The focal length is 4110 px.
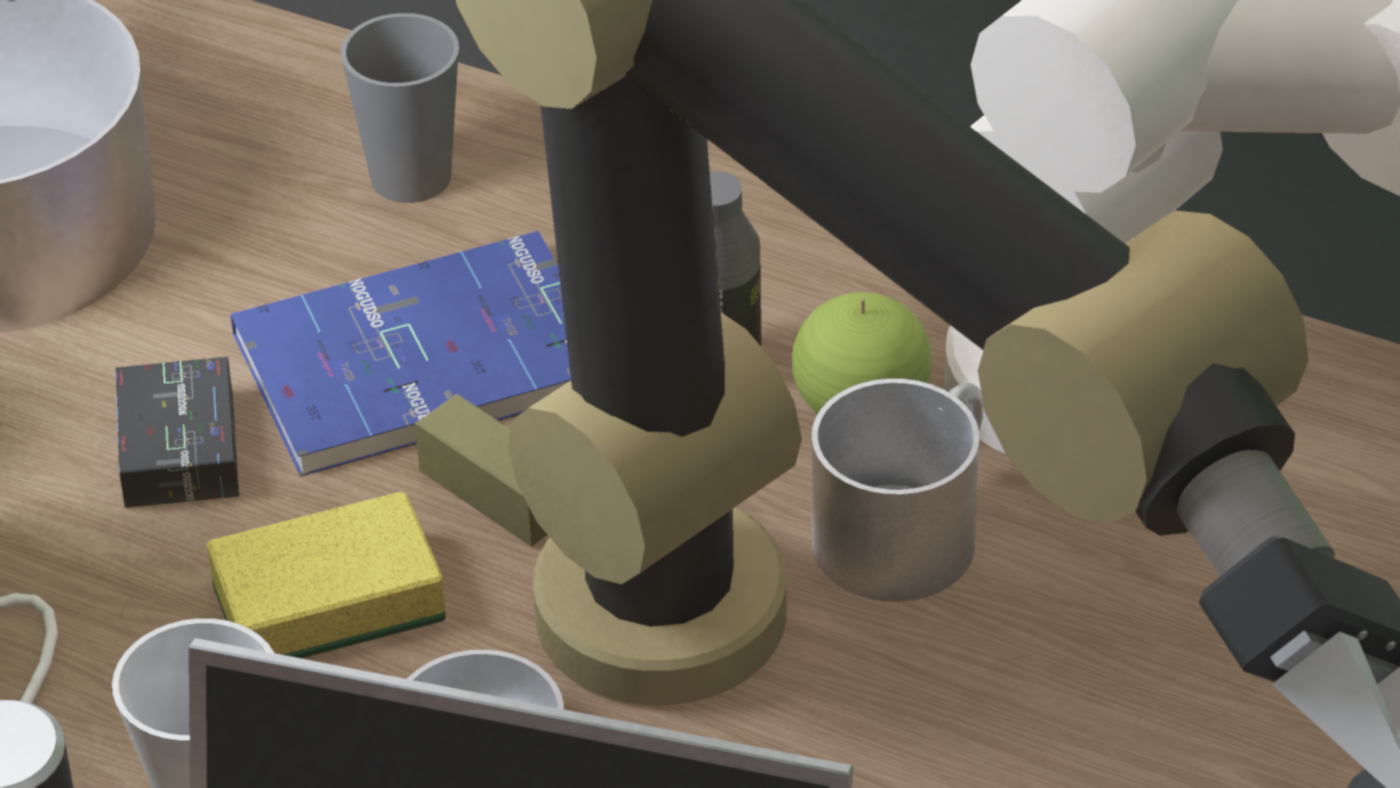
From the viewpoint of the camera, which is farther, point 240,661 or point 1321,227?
point 1321,227

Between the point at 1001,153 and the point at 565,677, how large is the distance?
45.3 cm

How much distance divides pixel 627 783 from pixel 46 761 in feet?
0.990

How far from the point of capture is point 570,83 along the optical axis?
193.9 centimetres

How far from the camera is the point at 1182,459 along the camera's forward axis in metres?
1.861

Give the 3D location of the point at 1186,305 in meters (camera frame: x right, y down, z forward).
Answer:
(0.223, -0.041, 1.884)

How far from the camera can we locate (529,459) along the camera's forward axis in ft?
7.070

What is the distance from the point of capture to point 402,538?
88.83 inches

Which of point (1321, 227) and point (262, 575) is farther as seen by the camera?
point (1321, 227)

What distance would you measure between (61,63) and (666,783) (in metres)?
0.813

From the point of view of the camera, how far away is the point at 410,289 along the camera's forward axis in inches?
95.88

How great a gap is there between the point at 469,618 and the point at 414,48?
41.9 cm

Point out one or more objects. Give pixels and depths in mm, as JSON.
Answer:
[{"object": "book", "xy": [407, 349], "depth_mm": 2396}, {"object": "box", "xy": [176, 432], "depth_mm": 2330}]

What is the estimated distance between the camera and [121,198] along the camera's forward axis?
2.434 meters

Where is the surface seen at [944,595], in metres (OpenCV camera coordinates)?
(0.135, 0.111, 2.265)

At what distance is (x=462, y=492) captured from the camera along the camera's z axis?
232.0 centimetres

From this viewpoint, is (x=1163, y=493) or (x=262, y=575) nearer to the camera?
(x=1163, y=493)

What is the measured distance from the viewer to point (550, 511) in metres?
2.166
